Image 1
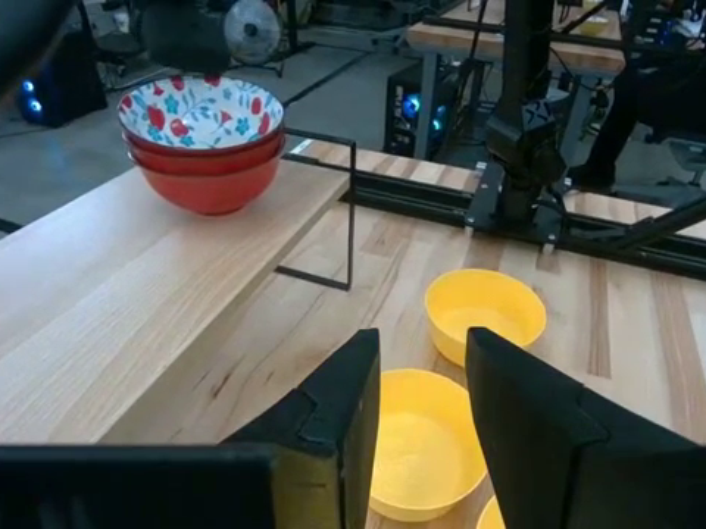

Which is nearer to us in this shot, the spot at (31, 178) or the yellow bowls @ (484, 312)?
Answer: the yellow bowls @ (484, 312)
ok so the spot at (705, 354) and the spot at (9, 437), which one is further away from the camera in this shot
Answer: the spot at (705, 354)
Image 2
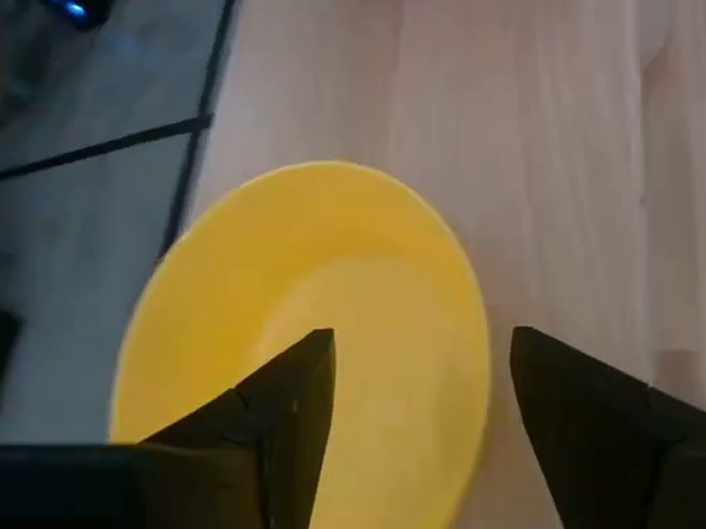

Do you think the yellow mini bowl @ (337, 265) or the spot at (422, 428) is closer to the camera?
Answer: the spot at (422, 428)
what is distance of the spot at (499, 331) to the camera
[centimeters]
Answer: 14.0 cm
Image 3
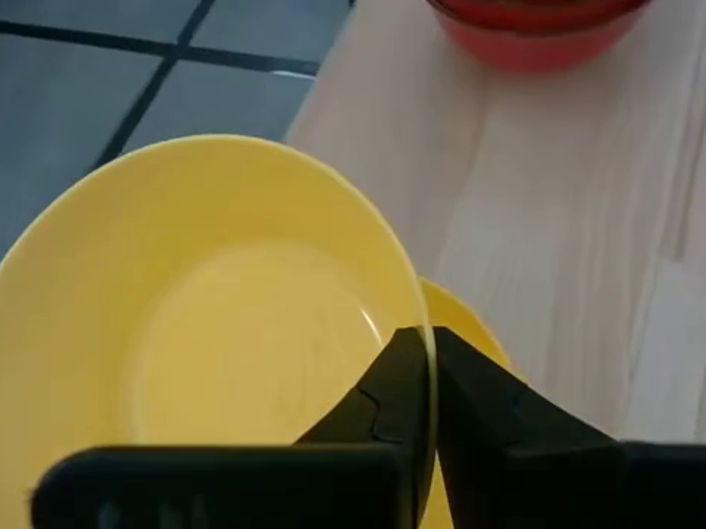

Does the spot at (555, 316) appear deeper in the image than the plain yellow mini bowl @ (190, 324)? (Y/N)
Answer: Y
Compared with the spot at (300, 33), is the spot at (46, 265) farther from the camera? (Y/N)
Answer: N
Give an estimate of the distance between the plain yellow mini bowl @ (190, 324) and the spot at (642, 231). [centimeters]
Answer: 18.3 cm
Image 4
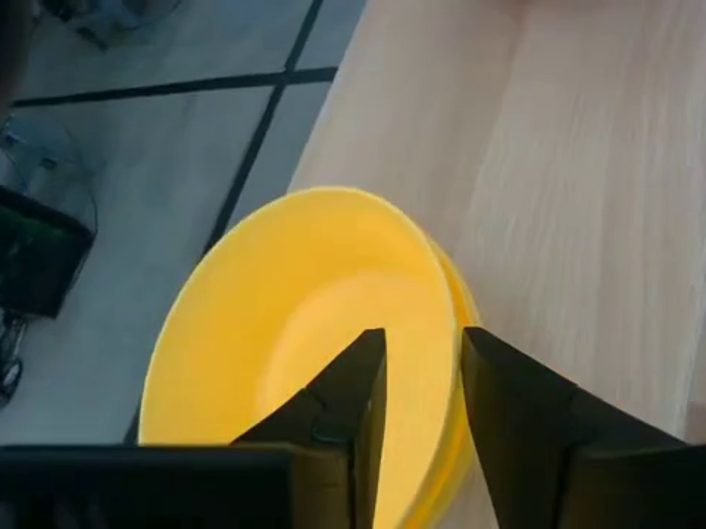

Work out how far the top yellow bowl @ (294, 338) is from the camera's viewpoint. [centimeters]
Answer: 18.5 cm
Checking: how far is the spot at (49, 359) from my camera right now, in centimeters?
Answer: 222.1 cm
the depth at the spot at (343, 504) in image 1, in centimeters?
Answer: 6.2 cm
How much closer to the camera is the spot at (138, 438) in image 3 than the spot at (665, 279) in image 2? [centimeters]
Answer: 10.0 cm
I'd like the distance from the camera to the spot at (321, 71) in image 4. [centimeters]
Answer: 193.0 cm
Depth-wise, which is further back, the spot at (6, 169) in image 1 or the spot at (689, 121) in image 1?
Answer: the spot at (6, 169) in image 1
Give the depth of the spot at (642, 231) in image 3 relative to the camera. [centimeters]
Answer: 19.5 cm
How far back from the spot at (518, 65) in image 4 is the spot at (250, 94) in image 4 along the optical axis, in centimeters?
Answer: 192.5 cm
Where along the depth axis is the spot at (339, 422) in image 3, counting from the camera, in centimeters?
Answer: 6.4 cm
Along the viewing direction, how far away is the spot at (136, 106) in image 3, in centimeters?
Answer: 183.9 cm
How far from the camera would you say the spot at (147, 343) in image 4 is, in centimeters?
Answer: 188.5 cm
